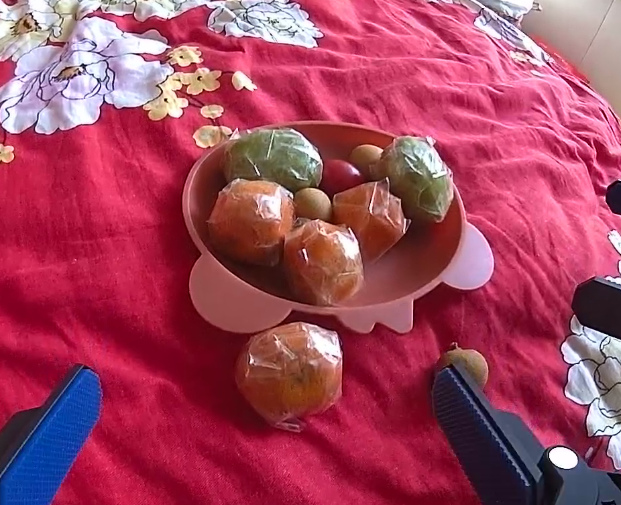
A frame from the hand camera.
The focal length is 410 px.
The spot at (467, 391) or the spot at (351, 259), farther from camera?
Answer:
spot at (351, 259)
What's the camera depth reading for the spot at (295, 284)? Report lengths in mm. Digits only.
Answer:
185
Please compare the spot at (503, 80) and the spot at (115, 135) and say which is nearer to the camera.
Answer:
spot at (115, 135)
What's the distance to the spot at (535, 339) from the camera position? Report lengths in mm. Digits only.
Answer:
209
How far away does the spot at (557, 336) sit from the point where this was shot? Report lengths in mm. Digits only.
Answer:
212
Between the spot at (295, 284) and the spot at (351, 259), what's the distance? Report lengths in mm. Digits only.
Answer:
27
